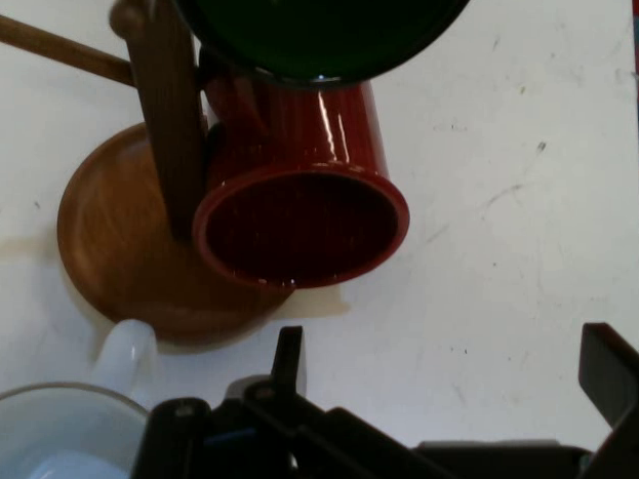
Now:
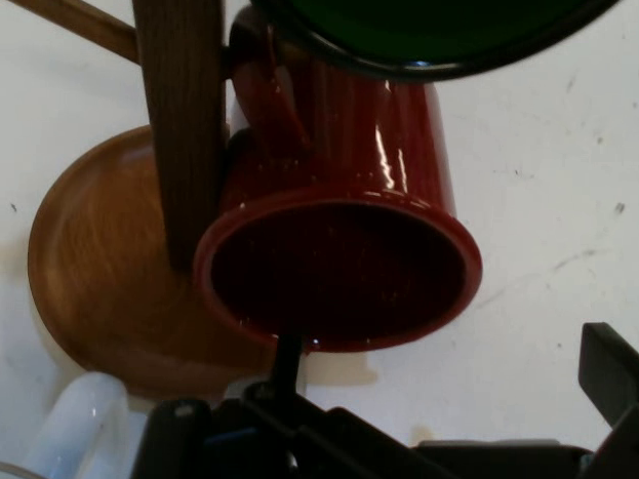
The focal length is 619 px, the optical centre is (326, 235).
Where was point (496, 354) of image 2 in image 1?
[444, 278]
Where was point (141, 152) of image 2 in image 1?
[134, 148]
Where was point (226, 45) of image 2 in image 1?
[197, 66]
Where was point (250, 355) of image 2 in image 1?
[246, 300]
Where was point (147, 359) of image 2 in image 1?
[164, 312]
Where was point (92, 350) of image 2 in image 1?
[120, 310]
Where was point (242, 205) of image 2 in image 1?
[223, 183]
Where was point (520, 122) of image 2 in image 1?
[453, 82]
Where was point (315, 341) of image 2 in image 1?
[292, 281]
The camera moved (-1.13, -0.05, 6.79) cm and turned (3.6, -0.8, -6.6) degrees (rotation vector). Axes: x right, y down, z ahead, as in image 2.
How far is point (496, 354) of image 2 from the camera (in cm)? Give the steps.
Match in image 1: (444, 278)
Lens distortion: small
Without the rotation = (444, 278) rotated by (-3.6, 0.8, 6.6) degrees = (446, 331)
Disparity in x = 446 - 496 = -50 px
Pixels from centre = 446 - 326 = 120 px
Depth = (focal length * move right - pixels from centre * move ahead) / disparity = (619 * (-1.13) - 120 * 6.79) / (-50) = (-699.47 - 814.8) / (-50) = -1514.27 / (-50) = 30.3 cm
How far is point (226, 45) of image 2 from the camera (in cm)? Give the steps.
Match in image 1: (197, 66)
Lens distortion: small
Without the rotation = (197, 66) rotated by (-3.6, 0.8, 6.6) degrees = (226, 95)
Disparity in y = 95 - 45 = 50 px
Pixels from centre = 95 - 235 = -140 px
Depth = (focal length * move down - pixels from centre * move ahead) / disparity = (619 * (-0.05) - (-140) * 6.79) / 50 = (-30.95 - (-950.6)) / 50 = 919.65 / 50 = 18.4 cm
